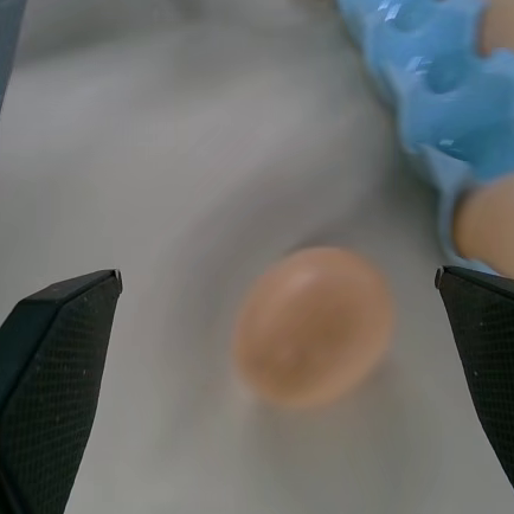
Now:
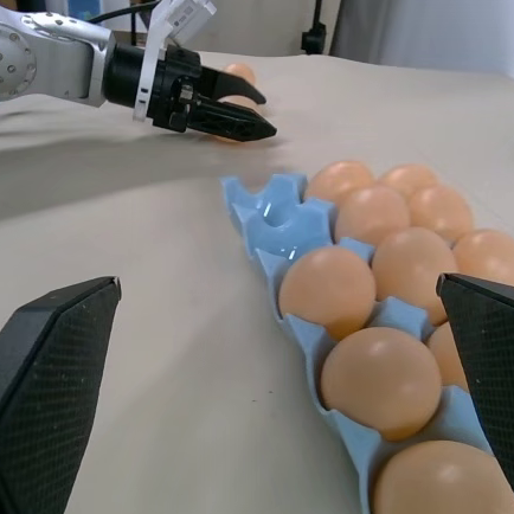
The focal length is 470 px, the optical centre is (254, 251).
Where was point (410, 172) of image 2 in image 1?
out of view
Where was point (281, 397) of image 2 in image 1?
[362, 176]
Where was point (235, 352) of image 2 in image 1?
[315, 136]
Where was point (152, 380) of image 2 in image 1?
[237, 161]
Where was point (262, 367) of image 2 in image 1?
[343, 150]
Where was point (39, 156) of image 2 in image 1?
out of view
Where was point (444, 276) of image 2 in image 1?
on the gripper
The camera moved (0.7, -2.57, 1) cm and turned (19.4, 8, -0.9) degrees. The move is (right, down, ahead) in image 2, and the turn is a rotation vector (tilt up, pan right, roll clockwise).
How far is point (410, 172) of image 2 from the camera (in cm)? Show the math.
In image 1: out of view, so can't triangulate
Estimated depth ≈ 32.3 cm
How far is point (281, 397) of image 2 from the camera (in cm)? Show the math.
In image 1: (362, 176)
Lens distortion: small
Corrected for the turn = (362, 176) rotated by (-19.4, -8, 0.9) degrees = (294, 338)
Shift in y = 338 − 397 = -59 px
Pixels from centre = 338 − 251 = 87 px
Depth = (focal length × move down − pixels from centre × move ahead) ÷ shift = (470 × (-2.57) − 87 × 1) ÷ (-59) = (-1207.9 − 87) ÷ (-59) = -1294.9 ÷ (-59) = 21.9 cm
